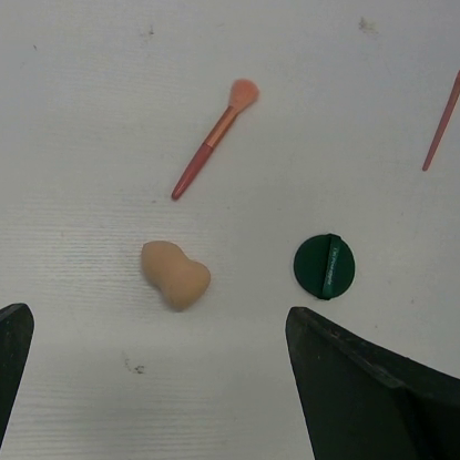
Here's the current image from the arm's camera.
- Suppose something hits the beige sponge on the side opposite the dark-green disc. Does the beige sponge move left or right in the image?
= right
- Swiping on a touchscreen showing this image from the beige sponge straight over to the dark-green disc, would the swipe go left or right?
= right
